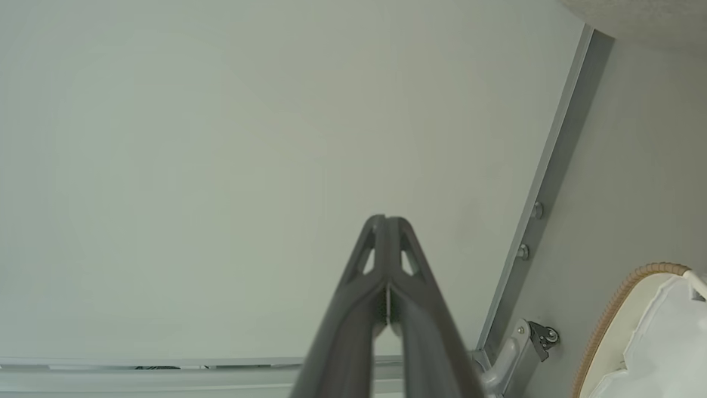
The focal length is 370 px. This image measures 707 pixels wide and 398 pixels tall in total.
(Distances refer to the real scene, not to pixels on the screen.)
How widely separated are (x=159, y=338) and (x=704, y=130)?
40.61 inches

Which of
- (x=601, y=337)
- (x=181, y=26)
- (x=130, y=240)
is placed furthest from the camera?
(x=130, y=240)

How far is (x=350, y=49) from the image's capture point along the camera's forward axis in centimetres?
57.6

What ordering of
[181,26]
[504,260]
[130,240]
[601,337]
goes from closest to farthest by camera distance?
[601,337] → [181,26] → [130,240] → [504,260]

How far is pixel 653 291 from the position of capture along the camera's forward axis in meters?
0.386

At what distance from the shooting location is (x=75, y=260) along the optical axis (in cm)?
70.9

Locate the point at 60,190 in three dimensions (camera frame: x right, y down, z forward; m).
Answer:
(-0.497, -0.014, 0.642)

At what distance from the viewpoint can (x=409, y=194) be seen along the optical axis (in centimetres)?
70.2

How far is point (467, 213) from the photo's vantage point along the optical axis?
0.730 m

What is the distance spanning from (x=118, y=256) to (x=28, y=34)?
1.278 ft

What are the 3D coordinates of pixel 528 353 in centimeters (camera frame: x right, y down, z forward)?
(39.8, 35.2, 81.6)

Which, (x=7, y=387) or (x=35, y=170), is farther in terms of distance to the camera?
(x=7, y=387)

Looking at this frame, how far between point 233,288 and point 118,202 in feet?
0.872

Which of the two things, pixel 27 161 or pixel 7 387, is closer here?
pixel 27 161

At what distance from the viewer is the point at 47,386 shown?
776mm

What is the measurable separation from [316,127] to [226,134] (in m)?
0.148

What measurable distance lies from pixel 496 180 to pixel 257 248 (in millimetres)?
482

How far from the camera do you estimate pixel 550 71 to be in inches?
23.72

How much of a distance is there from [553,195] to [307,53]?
0.571 meters

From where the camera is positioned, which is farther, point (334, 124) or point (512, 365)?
point (512, 365)

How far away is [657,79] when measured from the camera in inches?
20.19

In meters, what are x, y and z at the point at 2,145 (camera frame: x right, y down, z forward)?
(-0.558, -0.085, 0.596)

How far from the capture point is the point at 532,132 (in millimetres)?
655
